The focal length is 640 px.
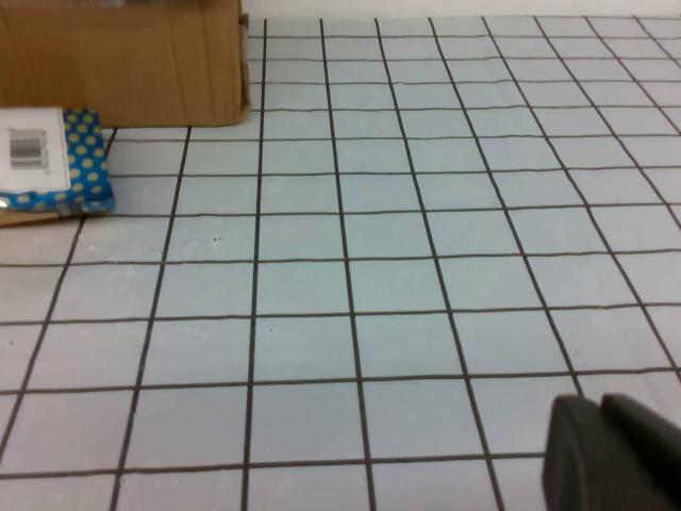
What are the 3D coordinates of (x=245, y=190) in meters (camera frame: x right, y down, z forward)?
(-0.054, -0.047, 0.380)

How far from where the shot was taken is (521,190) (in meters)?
0.390

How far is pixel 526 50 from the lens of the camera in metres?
0.532

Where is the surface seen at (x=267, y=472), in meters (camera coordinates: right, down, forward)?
(-0.027, 0.078, 0.250)

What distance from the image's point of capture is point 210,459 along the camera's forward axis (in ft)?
0.829

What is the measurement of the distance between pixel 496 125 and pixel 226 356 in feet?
0.859

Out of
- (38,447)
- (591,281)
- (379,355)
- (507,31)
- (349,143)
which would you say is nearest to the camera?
(38,447)

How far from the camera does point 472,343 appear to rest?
30.1 cm

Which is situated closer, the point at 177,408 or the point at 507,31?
the point at 177,408

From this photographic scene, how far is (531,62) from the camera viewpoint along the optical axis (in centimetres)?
51.7

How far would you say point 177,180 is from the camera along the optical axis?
0.384m

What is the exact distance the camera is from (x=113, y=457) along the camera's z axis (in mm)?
252

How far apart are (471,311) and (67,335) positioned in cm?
18.9

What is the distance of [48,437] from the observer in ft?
0.844

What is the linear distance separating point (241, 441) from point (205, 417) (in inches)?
0.74

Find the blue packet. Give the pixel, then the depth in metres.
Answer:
(53, 160), 0.327 metres

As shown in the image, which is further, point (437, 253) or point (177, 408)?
point (437, 253)

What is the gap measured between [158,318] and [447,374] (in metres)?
0.136
